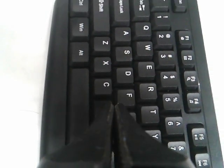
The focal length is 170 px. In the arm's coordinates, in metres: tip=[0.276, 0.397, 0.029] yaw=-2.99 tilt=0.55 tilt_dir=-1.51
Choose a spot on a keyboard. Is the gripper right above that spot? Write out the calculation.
Keyboard: pixel (127, 73)
Where the gripper would land: (111, 123)
Gap right in the picture ≈ 0.013 m
Gap up in the picture ≈ 0.040 m
Picture right, in the arm's axes = (cos(yaw), sin(yaw)) = (cos(-2.99), sin(-2.99)) = (-0.989, -0.151)
Picture up, in the arm's axes = (-sin(yaw), cos(yaw)) = (0.151, -0.989)
Move = gap right · picture right + gap up · picture up = 0.013 · (-0.989, -0.151) + 0.040 · (0.151, -0.989) = (-0.007, -0.042) m
New position = tip + move = (0.276, 0.397) + (-0.007, -0.042) = (0.269, 0.355) m
Distance to move = √((-0.007)² + (-0.042)²) = 0.043 m
Lined up (within 0.02 m)? 0.043 ≥ 0.02, so no
